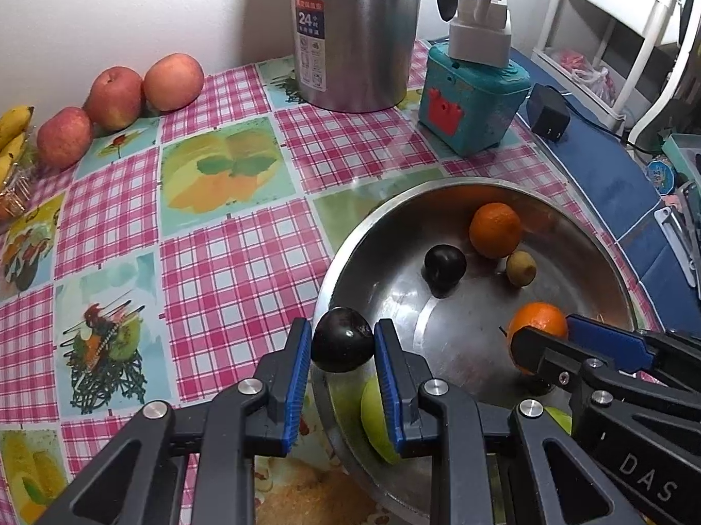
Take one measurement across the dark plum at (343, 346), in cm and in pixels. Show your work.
True size ≈ 2.8 cm
Edge pixels: (343, 306), (343, 373)
Size in the image = 373 − 306 = 67 px
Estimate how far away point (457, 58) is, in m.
0.205
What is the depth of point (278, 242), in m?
0.224
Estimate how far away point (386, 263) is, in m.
0.204
